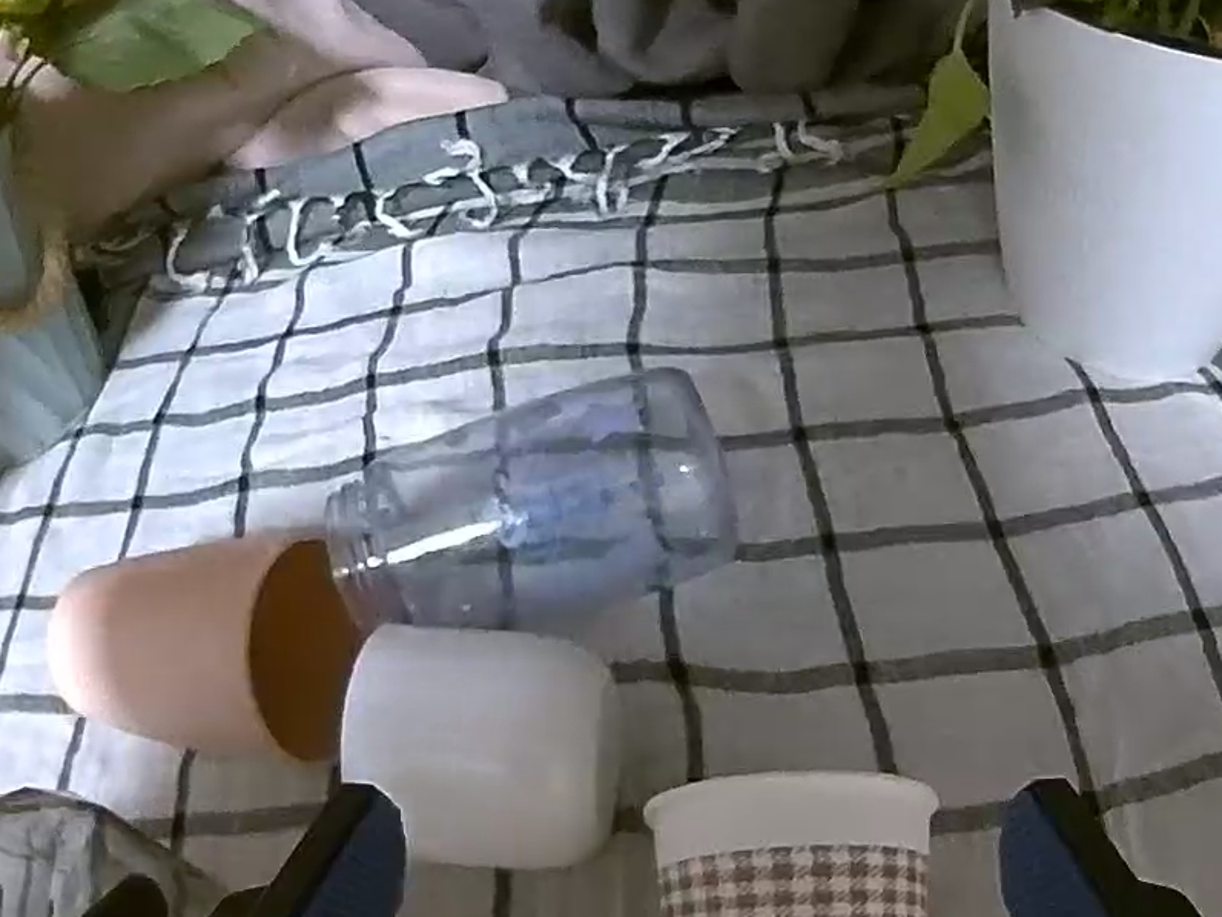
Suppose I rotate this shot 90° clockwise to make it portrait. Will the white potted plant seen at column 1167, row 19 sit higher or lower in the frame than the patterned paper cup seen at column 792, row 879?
Lower
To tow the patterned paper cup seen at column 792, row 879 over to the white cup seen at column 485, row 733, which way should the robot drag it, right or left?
Left
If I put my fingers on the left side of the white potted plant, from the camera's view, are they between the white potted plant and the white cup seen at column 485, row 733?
Yes
